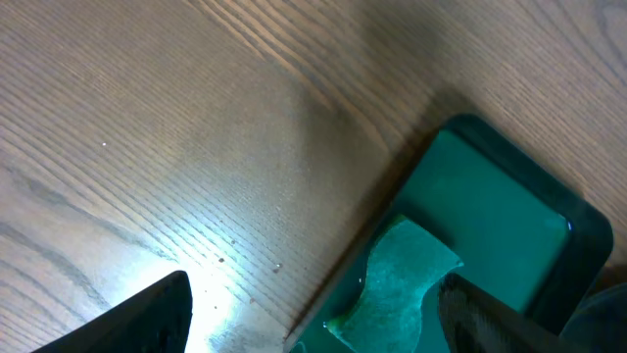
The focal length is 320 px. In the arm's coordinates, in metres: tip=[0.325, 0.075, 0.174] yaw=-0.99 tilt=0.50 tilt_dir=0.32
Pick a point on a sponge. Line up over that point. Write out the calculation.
Sponge: at (412, 260)
Spot straight below the gripper: (284, 219)
Gap right in the image ≈ 0.104 m
Gap up in the image ≈ -0.030 m
Image right, in the arm's axes = (cos(yaw), sin(yaw)) = (cos(-0.99), sin(-0.99)) = (0.549, -0.836)
Image up, in the arm's axes = (-sin(yaw), cos(yaw)) = (0.836, 0.549)
Move = gap right × image right + gap up × image up = 0.104 × (0.549, -0.836) + (-0.030) × (0.836, 0.549) = (0.032, -0.103) m
New position = tip + move = (0.325, 0.075) + (0.032, -0.103) = (0.357, -0.028) m
Length of the move = √(0.032² + (-0.103)²) = 0.108 m
Lined up before moving (within 0.02 m)? 0.108 ≥ 0.02, so no
